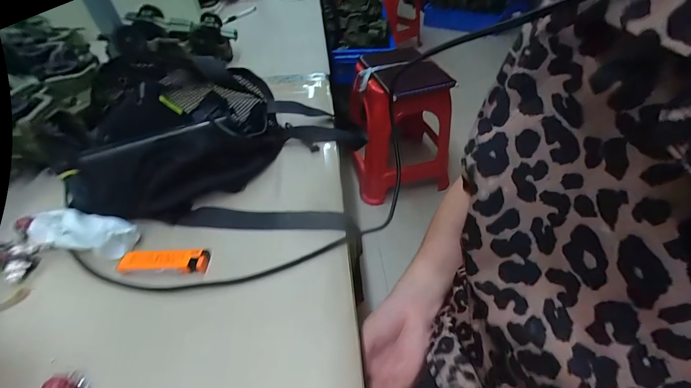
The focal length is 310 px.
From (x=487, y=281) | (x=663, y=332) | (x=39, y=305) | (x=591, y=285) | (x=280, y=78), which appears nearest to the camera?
(x=663, y=332)

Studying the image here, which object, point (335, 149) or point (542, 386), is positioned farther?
point (335, 149)

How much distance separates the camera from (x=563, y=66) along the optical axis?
0.564ft

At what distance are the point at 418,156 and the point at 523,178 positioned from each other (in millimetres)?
1599

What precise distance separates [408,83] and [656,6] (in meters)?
1.07

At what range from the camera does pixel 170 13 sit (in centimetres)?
84.8

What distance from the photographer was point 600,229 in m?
0.16

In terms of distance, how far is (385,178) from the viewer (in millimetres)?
1277

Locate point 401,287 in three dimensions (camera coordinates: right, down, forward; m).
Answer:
(0.069, 0.114, 0.379)

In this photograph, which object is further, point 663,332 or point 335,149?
point 335,149

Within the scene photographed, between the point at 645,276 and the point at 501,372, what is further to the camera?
the point at 501,372

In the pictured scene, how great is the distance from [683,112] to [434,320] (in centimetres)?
31.0

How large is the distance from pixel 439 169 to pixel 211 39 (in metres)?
0.97

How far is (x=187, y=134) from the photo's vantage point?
334 millimetres

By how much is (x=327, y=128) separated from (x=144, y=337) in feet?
1.06

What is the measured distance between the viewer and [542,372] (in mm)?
171

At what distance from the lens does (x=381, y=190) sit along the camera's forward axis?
1.31 m

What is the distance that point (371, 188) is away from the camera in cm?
131.7

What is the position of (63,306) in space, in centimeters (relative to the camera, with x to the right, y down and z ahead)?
(-25.5, 10.2, 28.1)

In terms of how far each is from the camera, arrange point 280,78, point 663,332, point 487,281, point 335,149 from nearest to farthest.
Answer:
point 663,332 → point 487,281 → point 335,149 → point 280,78

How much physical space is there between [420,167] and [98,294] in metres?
1.13

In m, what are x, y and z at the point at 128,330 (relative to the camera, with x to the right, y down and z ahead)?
(-0.188, 0.119, 0.270)

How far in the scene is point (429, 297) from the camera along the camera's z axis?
0.37m
